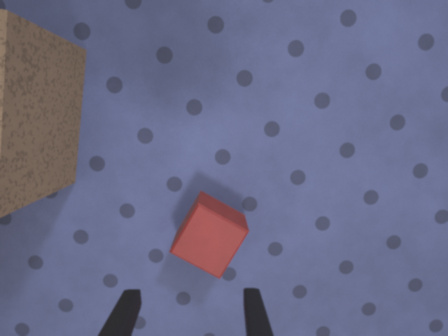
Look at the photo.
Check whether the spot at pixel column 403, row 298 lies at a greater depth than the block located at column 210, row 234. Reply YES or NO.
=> YES
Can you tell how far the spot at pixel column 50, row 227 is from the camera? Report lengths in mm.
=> 249 mm
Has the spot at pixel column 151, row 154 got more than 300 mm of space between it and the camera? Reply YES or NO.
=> NO
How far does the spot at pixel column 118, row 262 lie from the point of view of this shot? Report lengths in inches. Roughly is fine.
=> 10 in
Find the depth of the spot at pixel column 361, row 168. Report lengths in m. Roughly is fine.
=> 0.25 m
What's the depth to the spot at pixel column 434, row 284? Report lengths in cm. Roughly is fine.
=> 26 cm
